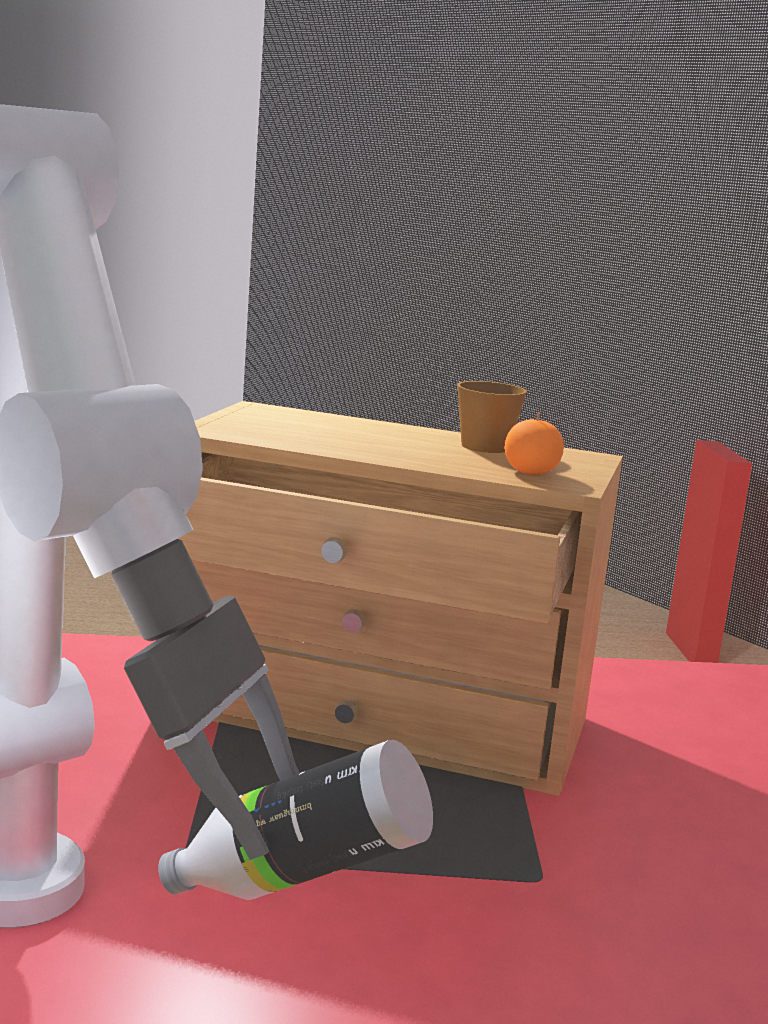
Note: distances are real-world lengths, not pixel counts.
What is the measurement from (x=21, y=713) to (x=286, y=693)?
0.476 m

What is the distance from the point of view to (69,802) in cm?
138.0

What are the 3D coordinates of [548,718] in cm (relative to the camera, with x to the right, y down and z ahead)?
(19.6, 24.6, 151.1)

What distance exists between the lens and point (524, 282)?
5.180 meters

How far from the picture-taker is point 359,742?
1.535 m

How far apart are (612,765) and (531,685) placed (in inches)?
8.10

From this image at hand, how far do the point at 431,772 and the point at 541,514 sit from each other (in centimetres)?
33.8

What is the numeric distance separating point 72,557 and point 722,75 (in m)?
2.917

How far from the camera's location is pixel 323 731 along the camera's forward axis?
1545 mm

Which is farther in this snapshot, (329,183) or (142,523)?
(329,183)

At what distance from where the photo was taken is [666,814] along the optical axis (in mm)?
1470

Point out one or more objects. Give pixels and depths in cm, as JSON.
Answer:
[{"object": "cup", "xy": [488, 414], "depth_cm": 154.0}]

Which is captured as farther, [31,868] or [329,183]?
[329,183]

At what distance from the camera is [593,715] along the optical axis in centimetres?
171.8

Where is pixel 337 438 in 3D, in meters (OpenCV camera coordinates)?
(-0.058, -0.091, 1.566)

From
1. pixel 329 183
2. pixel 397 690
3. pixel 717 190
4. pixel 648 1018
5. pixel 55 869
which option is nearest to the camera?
pixel 648 1018

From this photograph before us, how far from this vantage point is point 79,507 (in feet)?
2.618

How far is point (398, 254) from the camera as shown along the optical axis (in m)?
5.752
